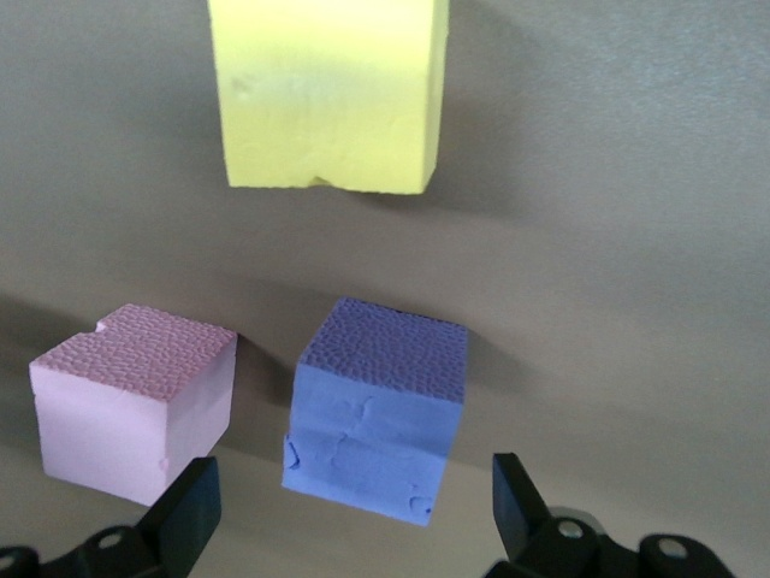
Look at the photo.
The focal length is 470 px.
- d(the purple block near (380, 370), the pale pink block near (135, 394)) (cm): 10
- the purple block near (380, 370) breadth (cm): 6
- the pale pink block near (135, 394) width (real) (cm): 9
